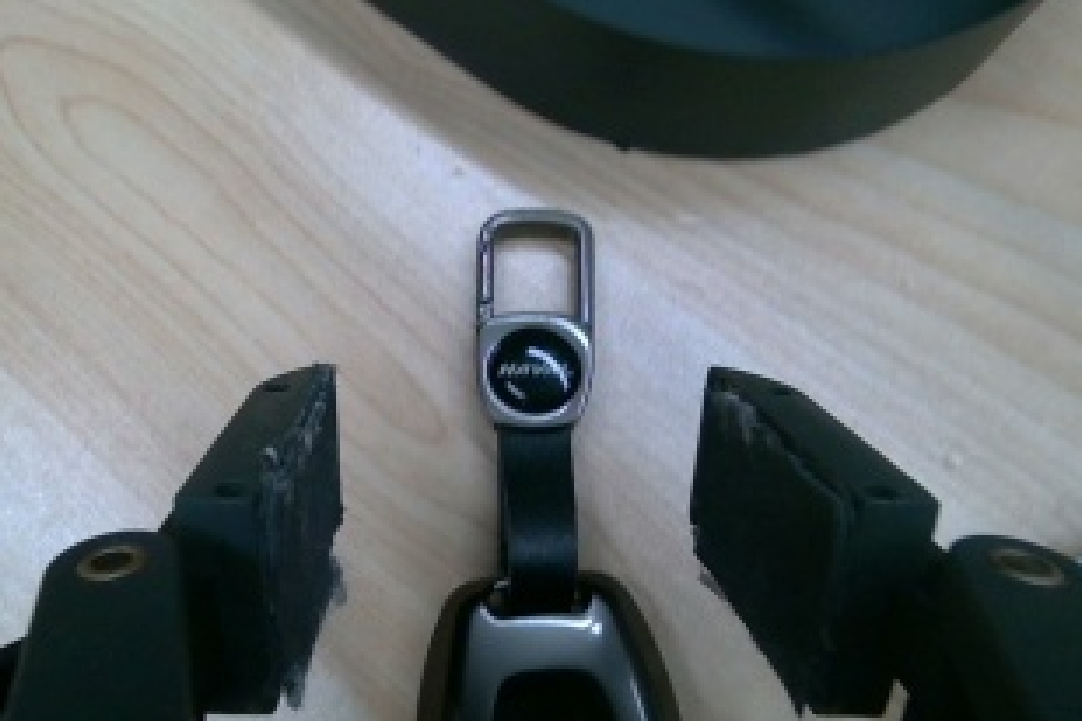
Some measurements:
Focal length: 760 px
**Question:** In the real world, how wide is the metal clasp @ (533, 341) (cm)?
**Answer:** My estimate is 2.0 cm.

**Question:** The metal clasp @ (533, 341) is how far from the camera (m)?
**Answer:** Estimated at 0.132 m.

